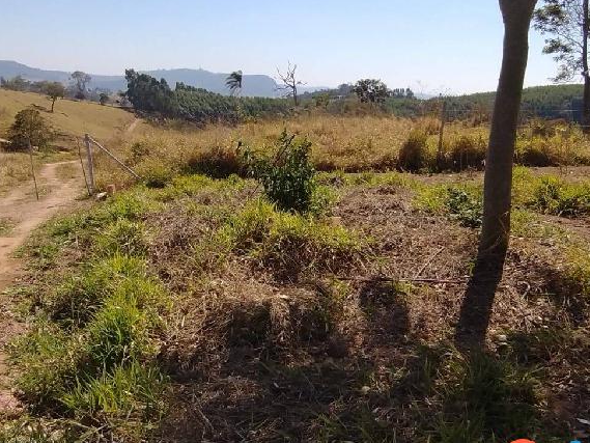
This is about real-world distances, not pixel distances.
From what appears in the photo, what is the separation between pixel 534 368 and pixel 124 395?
7.87ft

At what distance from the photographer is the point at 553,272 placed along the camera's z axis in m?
3.89

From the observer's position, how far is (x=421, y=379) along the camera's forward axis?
282cm

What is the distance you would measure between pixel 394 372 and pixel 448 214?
320 cm

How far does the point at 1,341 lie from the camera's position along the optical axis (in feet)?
12.9

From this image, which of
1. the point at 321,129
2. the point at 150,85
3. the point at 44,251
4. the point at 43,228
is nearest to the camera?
the point at 44,251

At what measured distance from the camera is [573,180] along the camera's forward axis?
782 centimetres

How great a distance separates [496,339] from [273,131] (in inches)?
411

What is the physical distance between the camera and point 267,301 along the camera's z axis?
12.2 ft

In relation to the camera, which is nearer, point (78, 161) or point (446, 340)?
point (446, 340)

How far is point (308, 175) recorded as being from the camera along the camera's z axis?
20.3 ft

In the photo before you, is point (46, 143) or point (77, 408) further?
point (46, 143)

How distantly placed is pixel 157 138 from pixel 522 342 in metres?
12.4

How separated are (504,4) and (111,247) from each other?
4431mm

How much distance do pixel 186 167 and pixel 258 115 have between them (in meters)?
5.99

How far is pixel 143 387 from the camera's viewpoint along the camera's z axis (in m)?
2.83

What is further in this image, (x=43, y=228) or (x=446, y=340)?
(x=43, y=228)

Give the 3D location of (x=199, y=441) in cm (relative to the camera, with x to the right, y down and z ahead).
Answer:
(-48, 110, 239)

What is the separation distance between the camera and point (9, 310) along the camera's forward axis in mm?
4488

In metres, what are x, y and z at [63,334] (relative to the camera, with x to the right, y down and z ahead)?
(-1.83, 0.89, 3.81)

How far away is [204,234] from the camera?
16.8ft

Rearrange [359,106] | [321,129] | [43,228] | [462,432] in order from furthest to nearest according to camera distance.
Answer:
[359,106] > [321,129] > [43,228] > [462,432]

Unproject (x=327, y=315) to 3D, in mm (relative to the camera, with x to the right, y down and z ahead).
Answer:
(239, 701, 3550)
